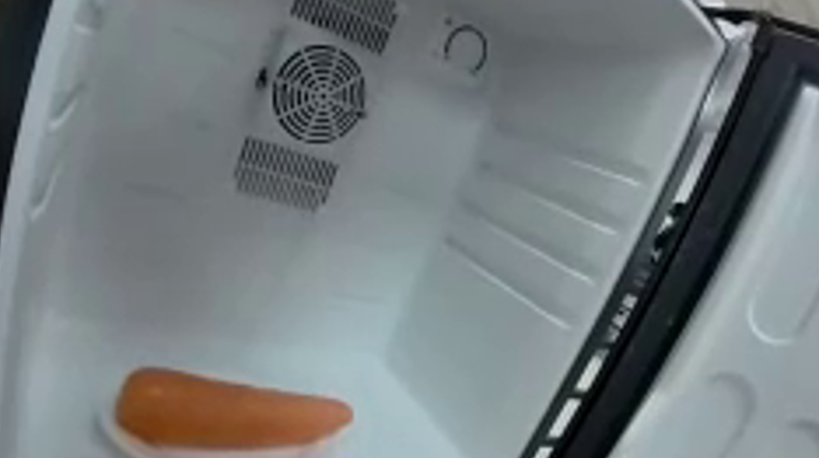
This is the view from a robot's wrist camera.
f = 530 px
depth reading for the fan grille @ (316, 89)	42.5 cm
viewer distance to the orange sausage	31.8 cm
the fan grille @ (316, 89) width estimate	7.5 cm
